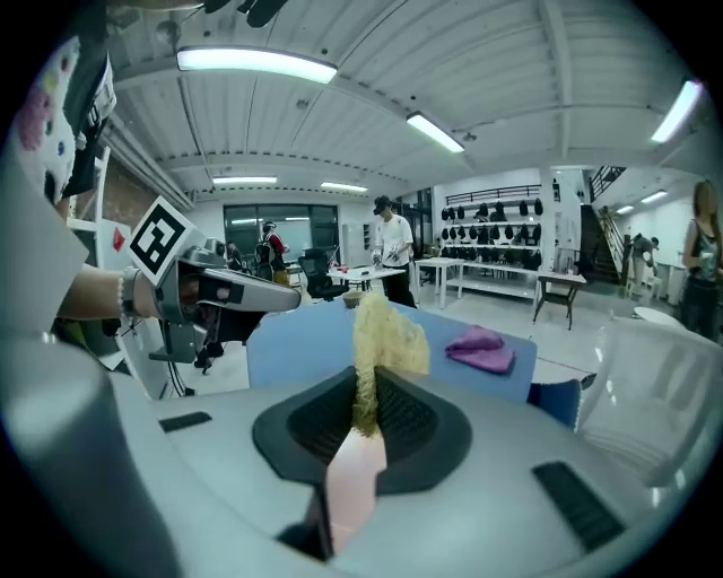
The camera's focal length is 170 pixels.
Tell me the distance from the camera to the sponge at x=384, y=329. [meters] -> 0.12 meters from the camera.
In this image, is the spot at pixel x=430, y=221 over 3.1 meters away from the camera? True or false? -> True
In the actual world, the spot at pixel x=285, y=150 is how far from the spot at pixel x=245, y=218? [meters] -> Estimated: 2.36 meters.
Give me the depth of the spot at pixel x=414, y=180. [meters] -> The camera is 3.80 meters from the spot at pixel x=414, y=180.
